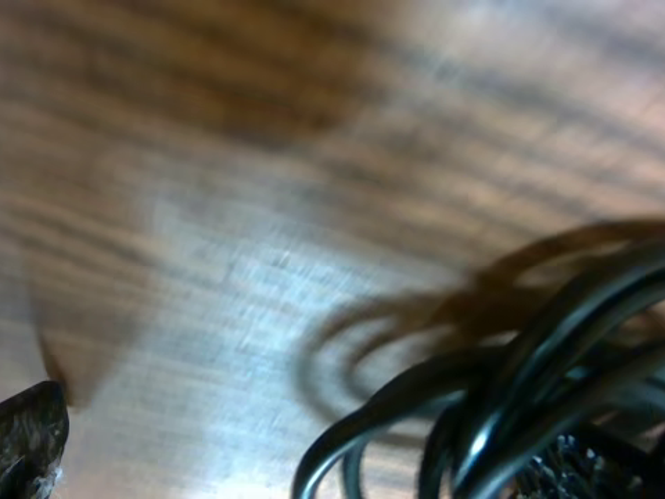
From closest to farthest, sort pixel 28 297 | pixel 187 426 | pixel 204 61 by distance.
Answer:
1. pixel 204 61
2. pixel 28 297
3. pixel 187 426

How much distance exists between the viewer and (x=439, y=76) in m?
0.06

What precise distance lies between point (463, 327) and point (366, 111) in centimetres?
4.6

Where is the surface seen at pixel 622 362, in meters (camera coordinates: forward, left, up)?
(0.082, -0.050, -0.020)

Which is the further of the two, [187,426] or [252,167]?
[187,426]

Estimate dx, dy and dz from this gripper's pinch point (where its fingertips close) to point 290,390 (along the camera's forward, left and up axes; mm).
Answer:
(1, 0, 4)

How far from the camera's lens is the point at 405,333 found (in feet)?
0.29

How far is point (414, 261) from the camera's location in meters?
0.08

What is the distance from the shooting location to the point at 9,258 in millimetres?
75

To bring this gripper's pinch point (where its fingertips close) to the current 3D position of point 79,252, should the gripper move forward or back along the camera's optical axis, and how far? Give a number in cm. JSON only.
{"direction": "back", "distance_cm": 2.0}

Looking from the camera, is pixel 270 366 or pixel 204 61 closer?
pixel 204 61

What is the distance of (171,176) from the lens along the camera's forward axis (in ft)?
0.22

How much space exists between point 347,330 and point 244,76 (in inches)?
1.94

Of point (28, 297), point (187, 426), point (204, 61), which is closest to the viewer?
point (204, 61)

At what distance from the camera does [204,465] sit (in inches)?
4.35

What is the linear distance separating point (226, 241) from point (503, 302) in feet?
0.17

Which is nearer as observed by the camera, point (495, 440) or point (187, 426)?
point (495, 440)

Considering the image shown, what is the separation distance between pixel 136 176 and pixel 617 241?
78mm

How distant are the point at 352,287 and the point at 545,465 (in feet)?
0.16

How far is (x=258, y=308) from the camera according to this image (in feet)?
0.27

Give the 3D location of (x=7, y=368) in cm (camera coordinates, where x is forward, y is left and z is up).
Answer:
(9.0, 7.0, -2.5)

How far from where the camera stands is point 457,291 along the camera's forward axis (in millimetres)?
82

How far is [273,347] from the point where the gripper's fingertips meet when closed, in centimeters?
1.6

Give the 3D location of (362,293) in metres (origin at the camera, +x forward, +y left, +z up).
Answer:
(0.082, -0.005, -0.008)

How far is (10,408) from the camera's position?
74mm

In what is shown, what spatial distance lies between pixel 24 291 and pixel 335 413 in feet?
0.22

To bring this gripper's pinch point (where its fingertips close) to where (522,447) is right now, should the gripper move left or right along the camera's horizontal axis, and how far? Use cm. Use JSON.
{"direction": "right", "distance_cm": 4.2}
